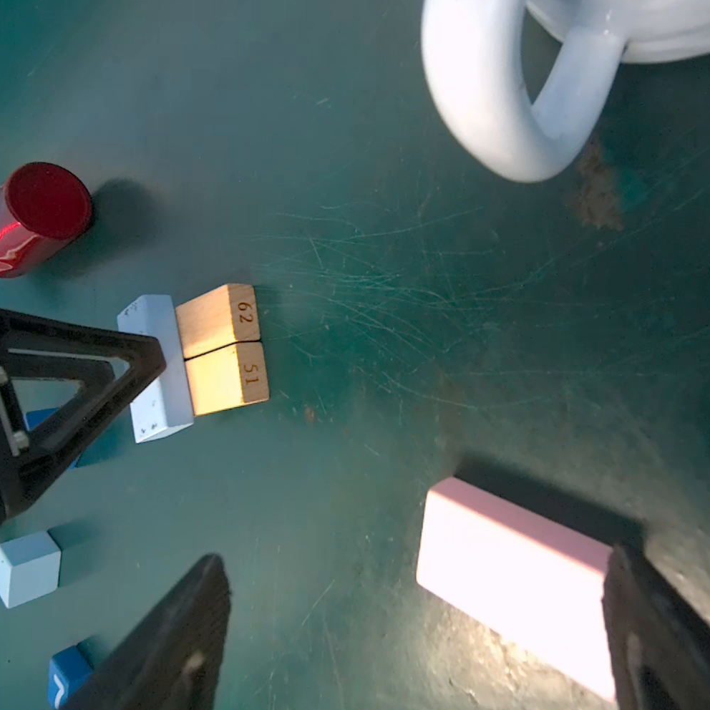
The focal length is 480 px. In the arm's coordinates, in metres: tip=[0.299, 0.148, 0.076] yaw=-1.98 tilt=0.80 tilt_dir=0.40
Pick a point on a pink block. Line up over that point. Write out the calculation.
Pink block: pixel (506, 564)
Going straight down, the gripper lands at: (526, 487)
Gap right in the picture ≈ 0.000 m
Gap up in the picture ≈ -0.017 m
Picture right, in the arm's axes = (cos(yaw), sin(yaw)) = (cos(-1.98), sin(-1.98)) = (-0.398, -0.917)
Picture up, in the arm's axes = (-sin(yaw), cos(yaw)) = (0.917, -0.398)
Move = gap right × picture right + gap up × picture up = 0.000 × (-0.398, -0.917) + (-0.017) × (0.917, -0.398) = (-0.016, 0.007) m
Goal = tip + move = (0.299, 0.148) + (-0.016, 0.007) = (0.283, 0.155) m
Length of the move = √((-0.016)² + 0.007²) = 0.017 m
Already lined up (within 0.02 m)? 0.017 < 0.02, so yes
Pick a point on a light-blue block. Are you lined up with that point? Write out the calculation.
Light-blue block: pixel (23, 558)
Going straight down, the gripper lands at: (526, 487)
Gap right in the picture ≈ -0.356 m
Gap up in the picture ≈ -0.102 m
Picture right, in the arm's axes = (cos(yaw), sin(yaw)) = (cos(-1.98), sin(-1.98)) = (-0.398, -0.917)
Picture up, in the arm's axes = (-sin(yaw), cos(yaw)) = (0.917, -0.398)
Move = gap right × picture right + gap up × picture up = -0.356 × (-0.398, -0.917) + (-0.102) × (0.917, -0.398) = (0.048, 0.367) m
Goal = tip + move = (0.299, 0.148) + (0.048, 0.367) = (0.347, 0.515) m
Length of the move = √(0.048² + 0.367²) = 0.370 m
Lined up (within 0.02 m)? 0.370 ≥ 0.02, so no
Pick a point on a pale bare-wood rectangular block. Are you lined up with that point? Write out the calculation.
Pale bare-wood rectangular block: pixel (220, 320)
Going straight down, the gripper lands at: (526, 487)
Gap right in the picture ≈ -0.134 m
Gap up in the picture ≈ 0.050 m
Picture right, in the arm's axes = (cos(yaw), sin(yaw)) = (cos(-1.98), sin(-1.98)) = (-0.398, -0.917)
Picture up, in the arm's axes = (-sin(yaw), cos(yaw)) = (0.917, -0.398)
Move = gap right × picture right + gap up × picture up = -0.134 × (-0.398, -0.917) + 0.050 × (0.917, -0.398) = (0.099, 0.103) m
Goal = tip + move = (0.299, 0.148) + (0.099, 0.103) = (0.398, 0.251) m
Length of the move = √(0.099² + 0.103²) = 0.143 m
Lined up (within 0.02 m)? 0.143 ≥ 0.02, so no
